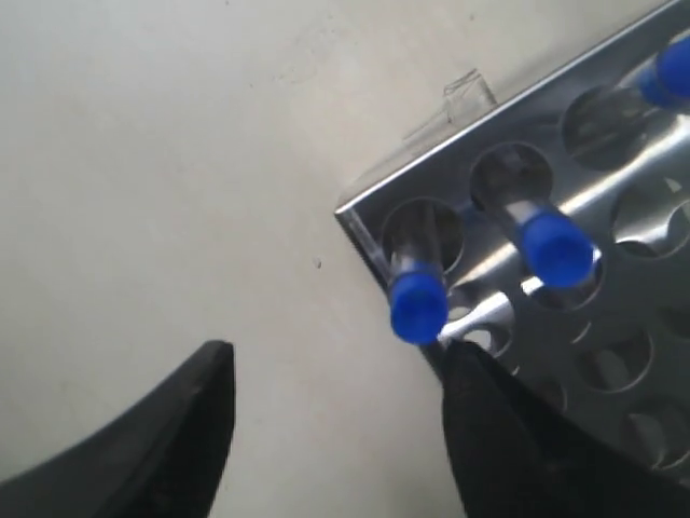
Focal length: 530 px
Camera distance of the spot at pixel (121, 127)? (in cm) 21.1 cm.
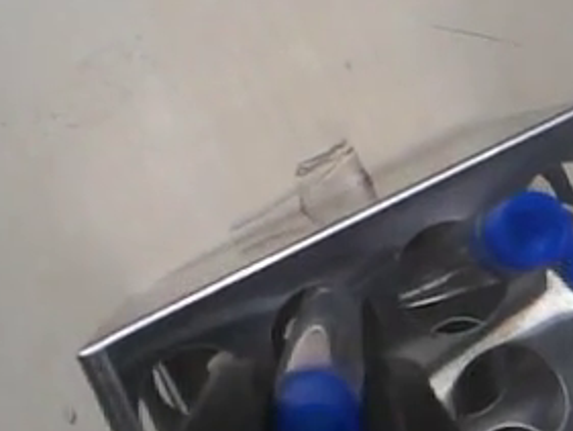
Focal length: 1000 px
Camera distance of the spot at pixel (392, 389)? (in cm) 10.8 cm.
